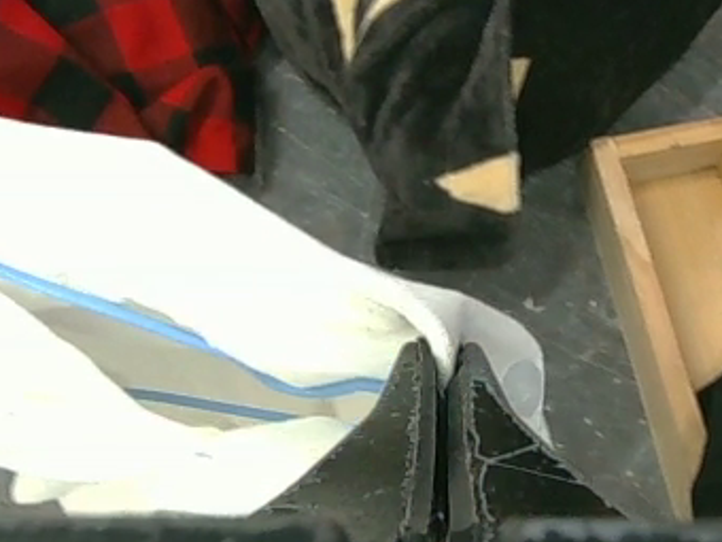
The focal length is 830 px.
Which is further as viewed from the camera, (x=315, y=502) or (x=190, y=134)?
(x=190, y=134)

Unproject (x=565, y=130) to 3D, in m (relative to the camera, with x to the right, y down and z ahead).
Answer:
(0.123, -0.084, 0.487)

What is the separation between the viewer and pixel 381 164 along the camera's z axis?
0.478 meters

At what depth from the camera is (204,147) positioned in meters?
0.553

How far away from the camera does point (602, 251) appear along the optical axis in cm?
53.9

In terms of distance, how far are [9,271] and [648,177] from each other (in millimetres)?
445

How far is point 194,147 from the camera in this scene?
553 millimetres

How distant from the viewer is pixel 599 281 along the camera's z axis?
540 millimetres

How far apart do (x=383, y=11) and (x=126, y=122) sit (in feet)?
0.591

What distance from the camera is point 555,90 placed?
0.461 m

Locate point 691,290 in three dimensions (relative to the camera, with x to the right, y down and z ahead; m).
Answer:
(0.217, 0.013, 0.524)

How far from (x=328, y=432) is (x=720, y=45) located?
543 millimetres

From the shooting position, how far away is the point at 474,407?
108mm

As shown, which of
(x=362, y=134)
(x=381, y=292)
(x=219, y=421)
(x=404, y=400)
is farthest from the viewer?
(x=362, y=134)

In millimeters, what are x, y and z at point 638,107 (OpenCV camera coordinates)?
(199, -118, 579)

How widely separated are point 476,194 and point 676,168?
6.98 inches

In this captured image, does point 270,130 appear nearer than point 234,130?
No

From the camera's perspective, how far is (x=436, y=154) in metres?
0.448

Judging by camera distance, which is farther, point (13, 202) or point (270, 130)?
point (270, 130)

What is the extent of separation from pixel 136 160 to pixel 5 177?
36 millimetres

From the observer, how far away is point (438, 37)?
44.5 cm

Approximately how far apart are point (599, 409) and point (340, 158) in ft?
0.806

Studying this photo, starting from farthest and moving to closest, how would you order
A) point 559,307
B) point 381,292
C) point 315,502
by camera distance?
point 559,307 > point 381,292 > point 315,502
